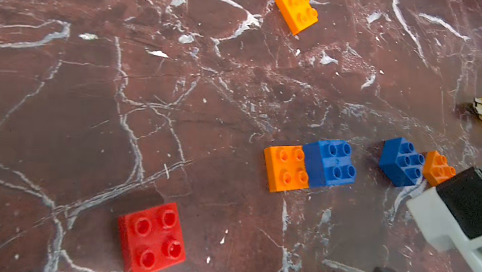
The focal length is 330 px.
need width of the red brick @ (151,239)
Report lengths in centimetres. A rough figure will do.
That'd be about 3cm.
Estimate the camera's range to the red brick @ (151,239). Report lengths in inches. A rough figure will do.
I'd say 7in.
